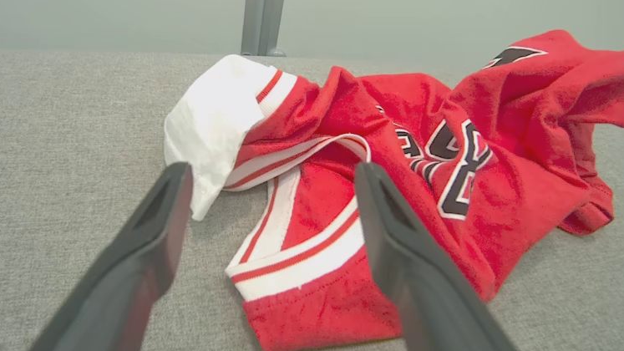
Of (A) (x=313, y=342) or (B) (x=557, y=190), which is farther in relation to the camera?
(B) (x=557, y=190)

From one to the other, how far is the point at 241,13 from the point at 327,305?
610mm

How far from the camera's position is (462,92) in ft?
0.821

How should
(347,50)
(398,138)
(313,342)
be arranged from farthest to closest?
(347,50) → (398,138) → (313,342)

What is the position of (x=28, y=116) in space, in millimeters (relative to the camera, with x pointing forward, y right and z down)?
(253, -193, -40)

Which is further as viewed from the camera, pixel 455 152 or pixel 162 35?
pixel 162 35

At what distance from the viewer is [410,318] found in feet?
0.252

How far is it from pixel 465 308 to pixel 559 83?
211 millimetres

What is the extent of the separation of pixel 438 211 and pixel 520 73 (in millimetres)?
101

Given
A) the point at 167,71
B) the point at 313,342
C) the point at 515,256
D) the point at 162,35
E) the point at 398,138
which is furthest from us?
the point at 162,35

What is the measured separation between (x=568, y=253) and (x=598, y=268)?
0.69 inches

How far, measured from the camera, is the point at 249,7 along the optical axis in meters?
0.674

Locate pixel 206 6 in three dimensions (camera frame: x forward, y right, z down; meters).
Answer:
(0.647, -0.174, -0.282)

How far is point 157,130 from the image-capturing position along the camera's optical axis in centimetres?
26.8

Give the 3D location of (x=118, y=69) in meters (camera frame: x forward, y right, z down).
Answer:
(0.334, -0.169, -0.093)

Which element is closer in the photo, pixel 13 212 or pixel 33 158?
pixel 13 212

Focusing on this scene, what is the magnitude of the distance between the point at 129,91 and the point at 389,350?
0.255m

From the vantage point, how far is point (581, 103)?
246mm

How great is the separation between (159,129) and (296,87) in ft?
0.372

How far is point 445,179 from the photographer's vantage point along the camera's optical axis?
0.209 metres

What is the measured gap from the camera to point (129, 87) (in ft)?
1.012

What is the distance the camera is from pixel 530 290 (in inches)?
9.21

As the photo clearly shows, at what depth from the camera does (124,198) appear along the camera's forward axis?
0.710ft
